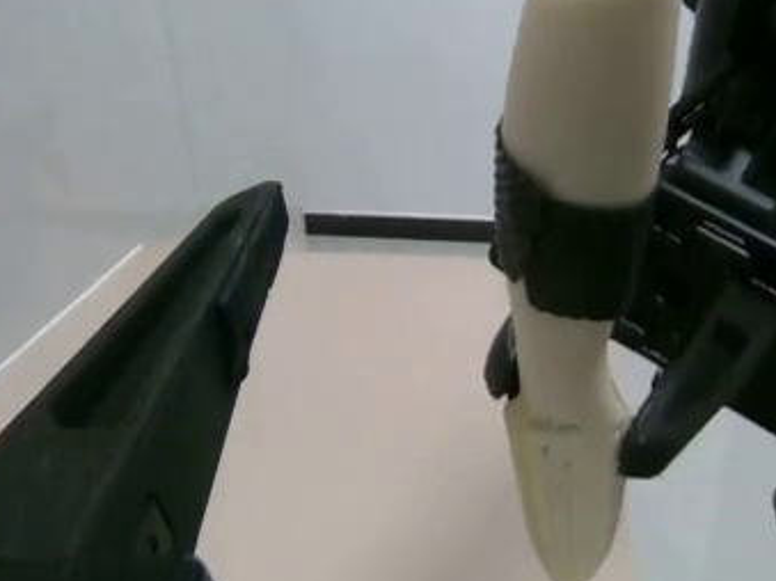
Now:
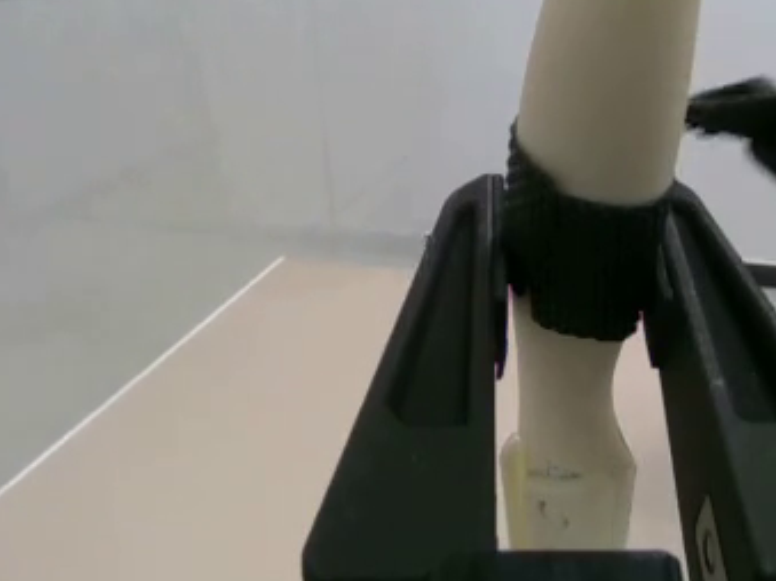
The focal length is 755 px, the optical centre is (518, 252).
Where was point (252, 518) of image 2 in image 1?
hidden
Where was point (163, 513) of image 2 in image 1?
hidden
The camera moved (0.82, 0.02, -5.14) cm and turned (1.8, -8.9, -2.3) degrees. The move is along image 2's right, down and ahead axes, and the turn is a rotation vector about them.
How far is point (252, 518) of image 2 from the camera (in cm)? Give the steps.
Match in image 1: hidden, so can't triangulate
Estimated depth ≈ 63.5 cm
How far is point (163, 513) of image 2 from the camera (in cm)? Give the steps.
Match in image 1: hidden, so can't triangulate
Estimated depth ≈ 63.6 cm
